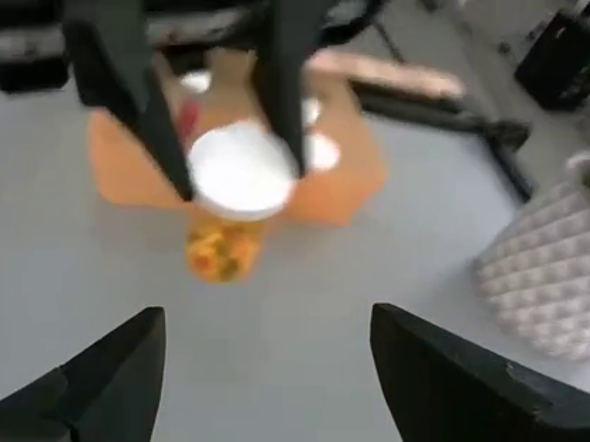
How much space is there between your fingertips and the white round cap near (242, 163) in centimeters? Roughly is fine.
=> 9 centimeters.
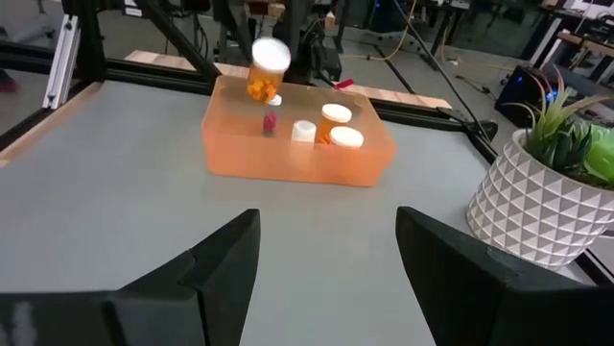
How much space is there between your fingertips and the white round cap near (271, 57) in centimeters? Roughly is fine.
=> 27 centimeters.
